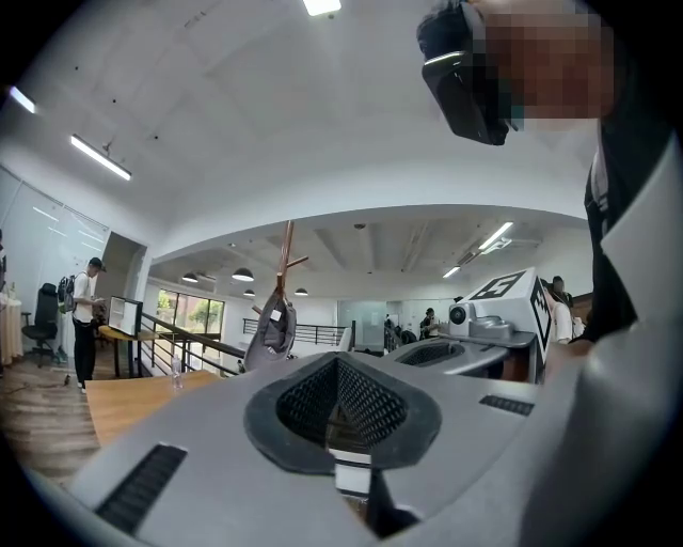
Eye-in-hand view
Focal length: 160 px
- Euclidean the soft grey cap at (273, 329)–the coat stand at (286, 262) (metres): 0.24
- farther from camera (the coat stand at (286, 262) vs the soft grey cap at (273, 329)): coat stand
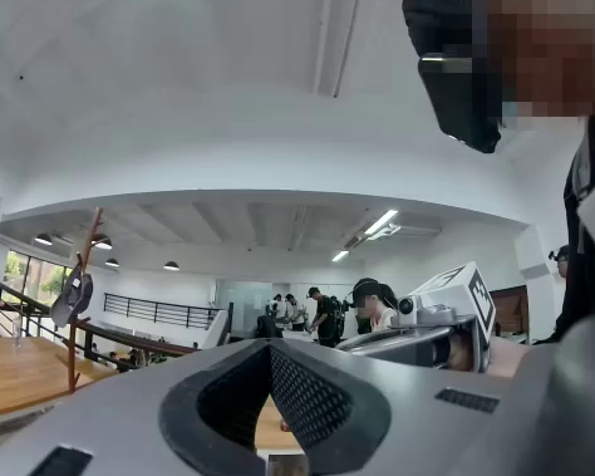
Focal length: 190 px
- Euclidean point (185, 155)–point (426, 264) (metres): 5.22
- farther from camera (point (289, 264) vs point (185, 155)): point (289, 264)
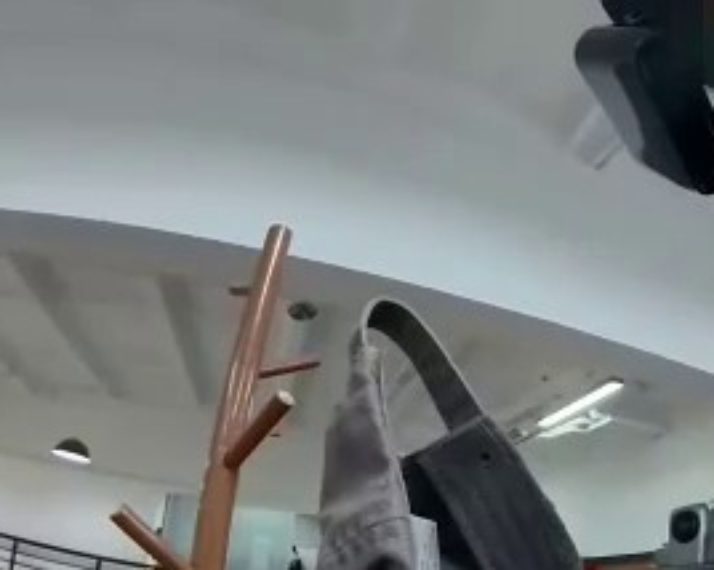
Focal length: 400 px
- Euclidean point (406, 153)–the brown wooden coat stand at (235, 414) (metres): 1.56
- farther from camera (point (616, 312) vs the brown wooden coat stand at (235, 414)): point (616, 312)
